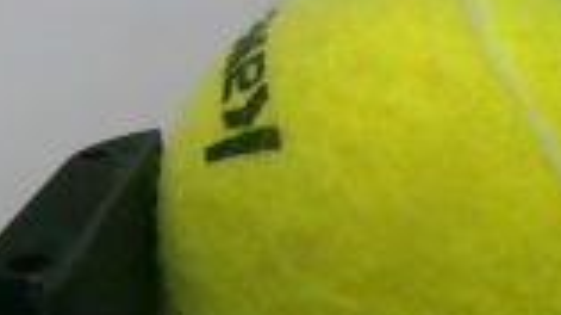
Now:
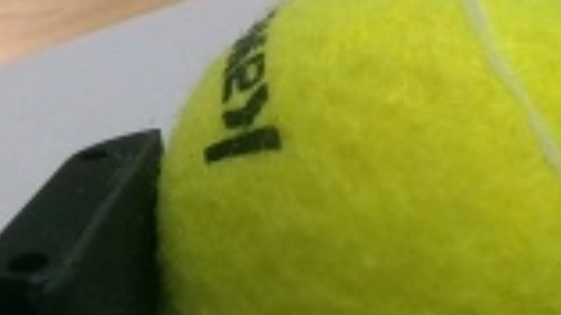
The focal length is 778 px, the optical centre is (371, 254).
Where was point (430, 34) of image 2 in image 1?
moved
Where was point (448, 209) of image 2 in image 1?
moved
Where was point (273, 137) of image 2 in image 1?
moved
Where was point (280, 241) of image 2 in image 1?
moved
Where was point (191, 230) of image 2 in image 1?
moved
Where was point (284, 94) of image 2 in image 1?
moved
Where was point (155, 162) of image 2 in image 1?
on the gripper
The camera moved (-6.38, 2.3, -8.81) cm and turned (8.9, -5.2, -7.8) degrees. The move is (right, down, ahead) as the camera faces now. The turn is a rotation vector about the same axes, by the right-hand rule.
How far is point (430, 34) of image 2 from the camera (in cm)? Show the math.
In image 1: it moved, so can't triangulate
Depth ≈ 8.2 cm
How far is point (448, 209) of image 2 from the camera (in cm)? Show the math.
In image 1: it moved, so can't triangulate
Depth ≈ 7.7 cm
